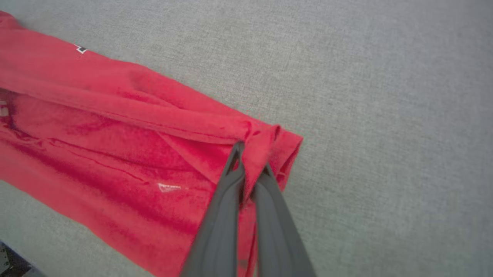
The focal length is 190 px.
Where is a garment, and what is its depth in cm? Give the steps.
Location: (117, 139)
Endpoints: (88, 227), (156, 73)
Size in pixels = √((156 - 88)² + (227 - 73)²) = 168 px
Physical size ≈ 14.2 cm
Distance = focal length · physical size / size in pixels = 190 · 14.2 / 168 = 16.1 cm
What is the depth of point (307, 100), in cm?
16.2
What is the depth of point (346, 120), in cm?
15.5
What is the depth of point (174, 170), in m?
0.15
